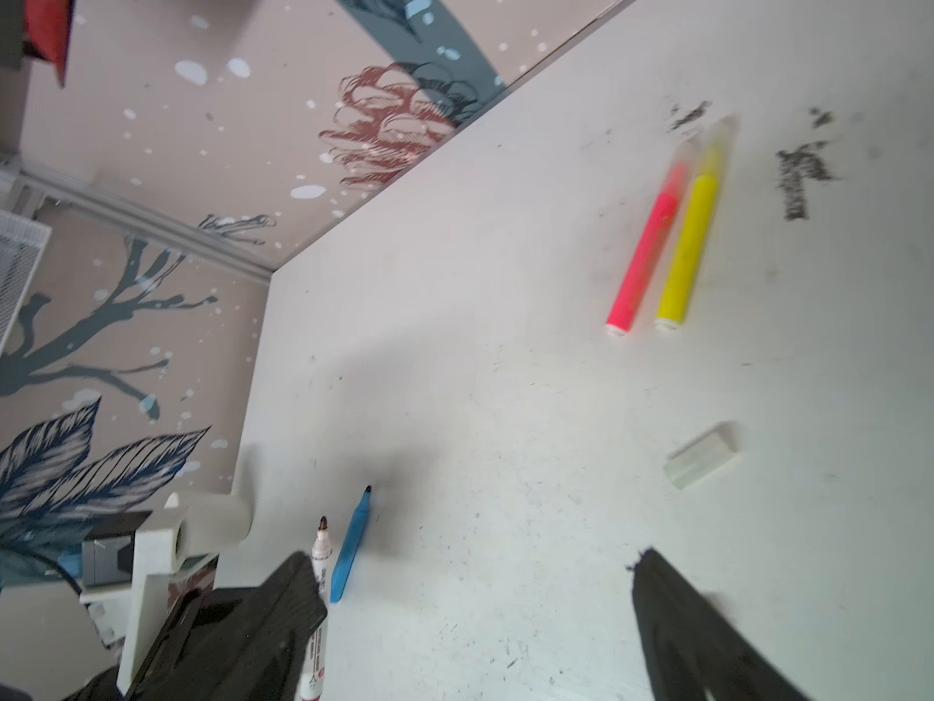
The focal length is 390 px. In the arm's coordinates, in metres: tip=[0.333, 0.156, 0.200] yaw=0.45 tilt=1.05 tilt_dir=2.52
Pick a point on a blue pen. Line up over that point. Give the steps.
Blue pen: at (361, 514)
Spot straight below the gripper: (687, 546)
Error right in the image ~ -0.315 m
Error up in the image ~ 0.020 m
Image right, in the arm's axes = (cos(yaw), sin(yaw)) = (cos(0.45), sin(0.45)) = (0.900, 0.435)
Image up, in the arm's axes = (-sin(yaw), cos(yaw)) = (-0.435, 0.900)
Move = error right * image right + error up * image up = -0.315 * (0.900, 0.435) + 0.020 * (-0.435, 0.900) = (-0.292, -0.119) m
Target = tip + move = (0.333, 0.156) + (-0.292, -0.119) = (0.041, 0.037) m
Distance to move = sqrt((-0.292)**2 + (-0.119)**2) = 0.315 m
Lined up to begin with (within 0.02 m)? 0.315 >= 0.02, so no
